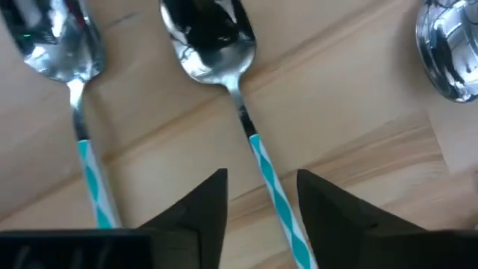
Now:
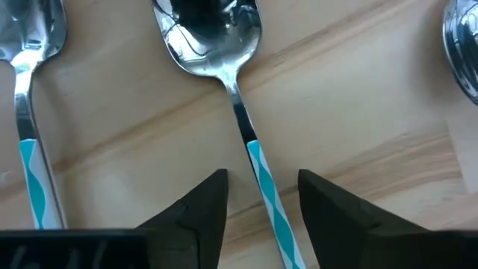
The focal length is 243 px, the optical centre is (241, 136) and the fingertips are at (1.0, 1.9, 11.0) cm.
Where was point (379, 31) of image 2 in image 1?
[361, 35]
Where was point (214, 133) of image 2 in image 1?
[222, 129]
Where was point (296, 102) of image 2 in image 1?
[290, 101]
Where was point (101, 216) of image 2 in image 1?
[140, 197]
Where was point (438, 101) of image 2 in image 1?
[415, 93]
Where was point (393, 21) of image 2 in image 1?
[373, 27]
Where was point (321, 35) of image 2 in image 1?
[310, 42]
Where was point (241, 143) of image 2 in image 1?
[244, 137]
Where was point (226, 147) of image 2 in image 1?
[232, 141]
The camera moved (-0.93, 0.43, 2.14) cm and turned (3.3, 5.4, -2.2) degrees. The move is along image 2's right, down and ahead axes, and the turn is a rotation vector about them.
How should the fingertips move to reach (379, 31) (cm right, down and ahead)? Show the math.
In image 1: (361, 35)
Lens distortion: small
Corrected for the turn = (361, 35) rotated by (-3.3, -5.4, 2.2) degrees = (335, 59)
Shift in x = 335 - 379 = -44 px
Pixels from centre = 335 - 241 = 94 px
Depth = (focal length × move right - pixels from centre × move ahead) / shift = (243 × (-0.93) - 94 × 2.14) / (-44) = (-225.99 - 201.16) / (-44) = -427.15 / (-44) = 9.7 cm
Right of the camera = (x - centre x) × depth / focal length = (379 - 241) × 9.7 / 243 = 5.5 cm
Down from the camera = (y - centre y) × depth / focal length = (31 - 136) × 9.7 / 243 = -4.2 cm
From the fingertips = (right, down, depth) - fingertips = (5.5, -4.2, 9.7) - (1.0, 1.9, 11.0) = (4.5, -6.1, -1.3) cm
Between the fingers? no
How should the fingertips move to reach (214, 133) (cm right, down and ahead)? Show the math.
In image 1: (222, 129)
Lens distortion: small
Corrected for the turn = (222, 129) rotated by (-3.3, -5.4, 2.2) degrees = (199, 142)
Shift in x = 199 - 214 = -15 px
Pixels from centre = 199 - 241 = -42 px
Depth = (focal length × move right - pixels from centre × move ahead) / shift = (243 × (-0.93) - (-42) × 2.14) / (-15) = (-225.99 - (-89.88)) / (-15) = -136.11 / (-15) = 9.1 cm
Right of the camera = (x - centre x) × depth / focal length = (214 - 241) × 9.1 / 243 = -1.0 cm
Down from the camera = (y - centre y) × depth / focal length = (133 - 136) × 9.1 / 243 = -0.1 cm
From the fingertips = (right, down, depth) - fingertips = (-1.0, -0.1, 9.1) - (1.0, 1.9, 11.0) = (-2.0, -2.0, -1.9) cm
Between the fingers? no
